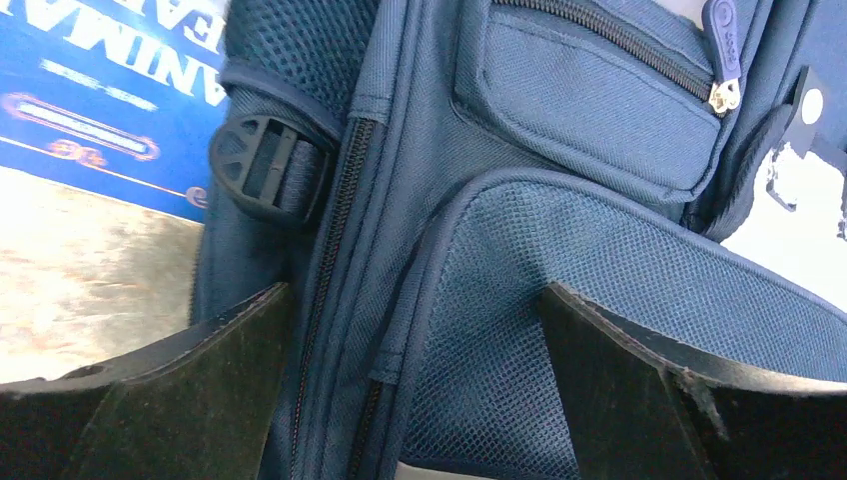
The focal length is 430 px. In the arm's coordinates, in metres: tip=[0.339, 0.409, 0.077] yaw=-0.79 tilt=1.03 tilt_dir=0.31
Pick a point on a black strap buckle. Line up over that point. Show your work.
Black strap buckle: pixel (260, 144)
Going straight down, the gripper lands at: (416, 290)
Offset right in the picture ≈ -0.051 m
Offset up in the picture ≈ 0.045 m
Picture right, in the arm's axes = (cos(yaw), sin(yaw)) = (cos(-0.79), sin(-0.79)) = (0.704, -0.710)
Picture up, in the arm's axes = (-sin(yaw), cos(yaw)) = (0.710, 0.704)
Move = offset right × picture right + offset up × picture up = -0.051 × (0.704, -0.710) + 0.045 × (0.710, 0.704) = (-0.004, 0.068) m
Goal = tip + move = (0.339, 0.409) + (-0.004, 0.068) = (0.335, 0.477) m
Length of the move = √((-0.004)² + 0.068²) = 0.068 m
Lined up before the move (within 0.02 m)? 0.068 ≥ 0.02, so no
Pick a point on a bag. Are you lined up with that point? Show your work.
Bag: pixel (486, 157)
Going straight down, the gripper lands at: (416, 290)
Offset right in the picture ≈ 0.009 m
Offset up in the picture ≈ 0.043 m
Picture right, in the arm's axes = (cos(yaw), sin(yaw)) = (cos(-0.79), sin(-0.79)) = (0.704, -0.710)
Picture up, in the arm's axes = (-sin(yaw), cos(yaw)) = (0.710, 0.704)
Move = offset right × picture right + offset up × picture up = 0.009 × (0.704, -0.710) + 0.043 × (0.710, 0.704) = (0.037, 0.024) m
Goal = tip + move = (0.339, 0.409) + (0.037, 0.024) = (0.376, 0.433) m
Length of the move = √(0.037² + 0.024²) = 0.044 m
Lined up (within 0.02 m)? 0.044 ≥ 0.02, so no
